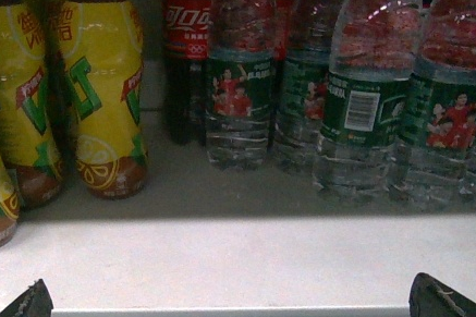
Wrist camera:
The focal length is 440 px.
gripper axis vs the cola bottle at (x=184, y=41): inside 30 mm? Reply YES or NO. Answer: YES
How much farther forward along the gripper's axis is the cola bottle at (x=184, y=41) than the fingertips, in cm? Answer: Around 39.9 cm forward.
